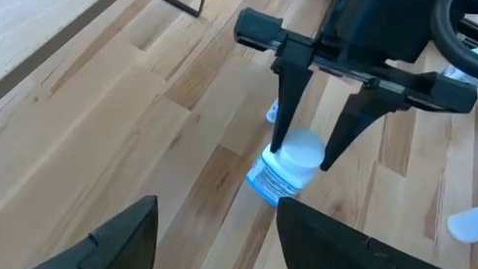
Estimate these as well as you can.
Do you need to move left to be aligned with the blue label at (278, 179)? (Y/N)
N

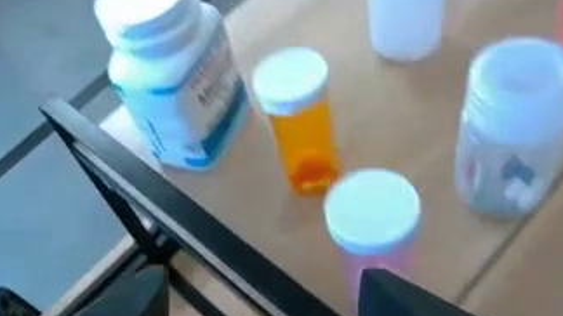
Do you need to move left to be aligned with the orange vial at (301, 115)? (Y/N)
N

